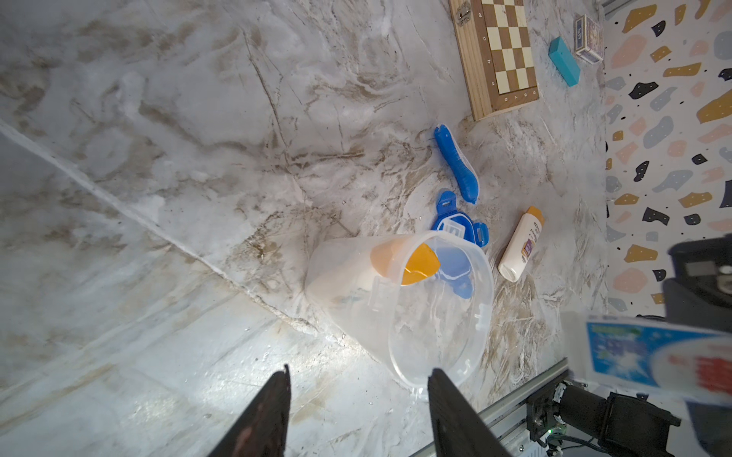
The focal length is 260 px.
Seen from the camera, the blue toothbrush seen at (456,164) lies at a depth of 32.5 centimetres.
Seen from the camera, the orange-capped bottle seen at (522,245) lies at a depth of 38.4 centimetres.
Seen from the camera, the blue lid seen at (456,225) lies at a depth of 33.4 centimetres.
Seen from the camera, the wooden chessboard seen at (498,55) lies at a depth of 33.7 centimetres.
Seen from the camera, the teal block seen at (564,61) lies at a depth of 46.4 centimetres.
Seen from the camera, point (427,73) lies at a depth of 31.6 centimetres.
